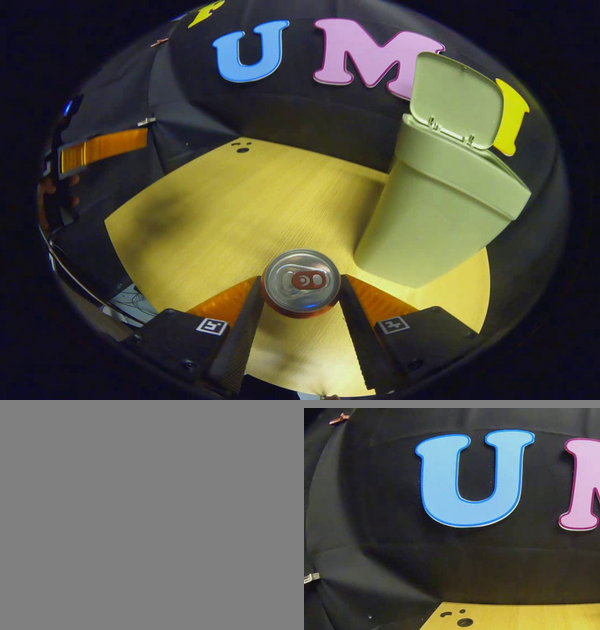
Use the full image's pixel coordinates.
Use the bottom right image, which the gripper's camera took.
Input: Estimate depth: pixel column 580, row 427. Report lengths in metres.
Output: It's about 0.411 m away.
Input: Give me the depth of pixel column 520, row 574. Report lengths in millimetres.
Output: The camera is 543 mm from pixel column 520, row 574.
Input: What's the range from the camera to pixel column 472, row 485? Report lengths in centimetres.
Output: It's about 52.6 cm away.
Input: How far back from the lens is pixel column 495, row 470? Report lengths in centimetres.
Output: Estimated at 49.9 cm.
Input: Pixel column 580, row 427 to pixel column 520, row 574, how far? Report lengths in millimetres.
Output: I'd say 512 mm.
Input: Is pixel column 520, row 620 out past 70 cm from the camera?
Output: No.
